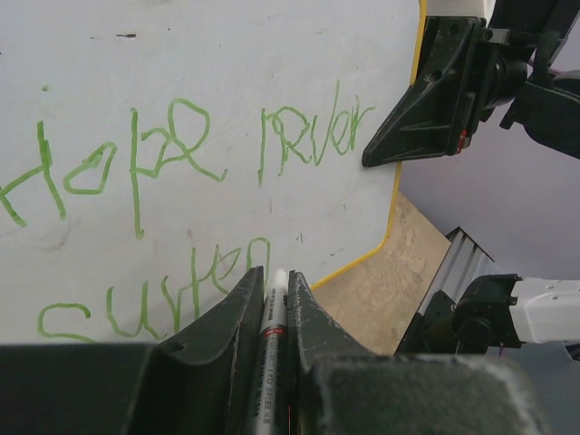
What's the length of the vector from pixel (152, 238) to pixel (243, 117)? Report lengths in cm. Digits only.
8
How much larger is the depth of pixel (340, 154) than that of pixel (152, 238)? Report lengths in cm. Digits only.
7
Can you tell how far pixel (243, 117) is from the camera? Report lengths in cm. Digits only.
18
